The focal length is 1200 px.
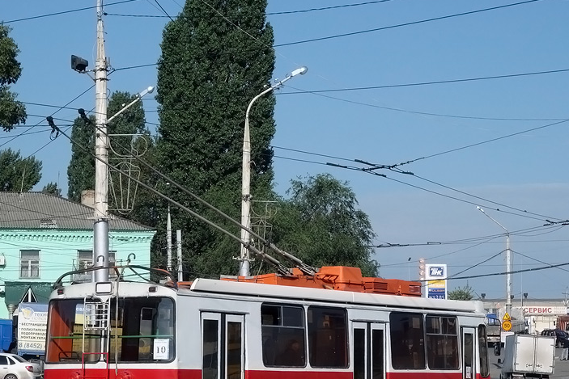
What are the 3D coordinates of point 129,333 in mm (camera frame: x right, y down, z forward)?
(-2142, 1985, 16388)

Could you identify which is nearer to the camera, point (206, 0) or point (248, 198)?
point (248, 198)

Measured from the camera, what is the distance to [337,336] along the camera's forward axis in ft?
62.9

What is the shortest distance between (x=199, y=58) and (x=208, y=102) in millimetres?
2527

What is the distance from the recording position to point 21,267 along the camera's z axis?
214 feet

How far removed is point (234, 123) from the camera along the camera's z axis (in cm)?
6705

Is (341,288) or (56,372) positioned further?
(341,288)

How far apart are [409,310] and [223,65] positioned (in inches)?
1871

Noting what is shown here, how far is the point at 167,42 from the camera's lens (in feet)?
226

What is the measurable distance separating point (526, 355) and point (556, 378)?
39.1 ft

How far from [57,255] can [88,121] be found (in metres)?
44.9

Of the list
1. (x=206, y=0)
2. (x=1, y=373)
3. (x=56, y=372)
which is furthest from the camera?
(x=206, y=0)

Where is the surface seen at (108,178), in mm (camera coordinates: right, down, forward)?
(-3325, -214, 22483)

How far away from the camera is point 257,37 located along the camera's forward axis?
223 feet

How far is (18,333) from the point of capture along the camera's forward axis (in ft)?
184

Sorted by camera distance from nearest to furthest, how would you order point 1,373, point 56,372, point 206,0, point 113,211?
point 56,372
point 113,211
point 1,373
point 206,0

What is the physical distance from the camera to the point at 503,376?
59232mm

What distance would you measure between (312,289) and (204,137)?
4831 cm

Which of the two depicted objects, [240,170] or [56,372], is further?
[240,170]

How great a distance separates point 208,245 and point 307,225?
17599 mm

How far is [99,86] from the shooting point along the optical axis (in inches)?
896

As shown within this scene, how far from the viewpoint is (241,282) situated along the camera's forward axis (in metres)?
18.2

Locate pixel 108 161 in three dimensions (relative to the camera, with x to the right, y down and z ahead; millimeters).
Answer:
(-3282, -530, 22307)
